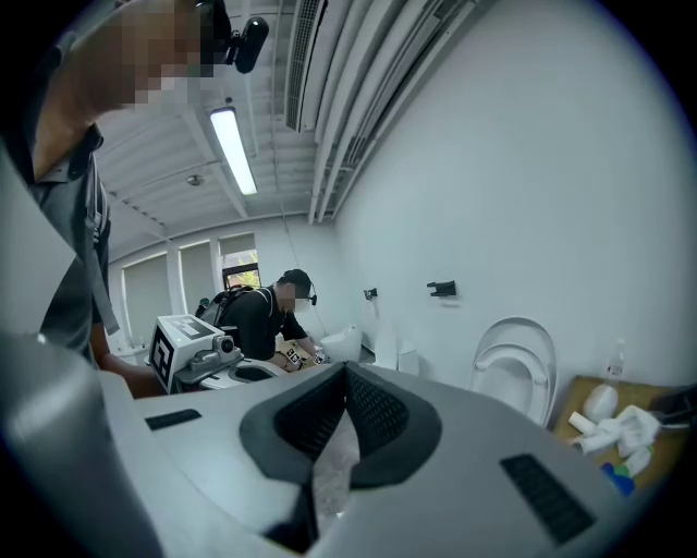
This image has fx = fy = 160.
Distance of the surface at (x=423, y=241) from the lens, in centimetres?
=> It's roughly 116 centimetres from the lens.
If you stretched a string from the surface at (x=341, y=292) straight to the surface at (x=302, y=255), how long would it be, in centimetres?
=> Approximately 99 centimetres.
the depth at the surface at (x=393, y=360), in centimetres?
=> Looks like 117 centimetres.
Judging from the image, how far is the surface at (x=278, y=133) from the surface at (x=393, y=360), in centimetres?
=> I get 240 centimetres.
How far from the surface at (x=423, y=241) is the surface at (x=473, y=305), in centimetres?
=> Approximately 58 centimetres.
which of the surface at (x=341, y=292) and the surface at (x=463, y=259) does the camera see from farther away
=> the surface at (x=341, y=292)
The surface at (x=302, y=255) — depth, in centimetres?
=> The surface at (x=302, y=255) sits about 292 centimetres away.
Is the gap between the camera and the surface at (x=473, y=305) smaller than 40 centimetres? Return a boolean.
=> False
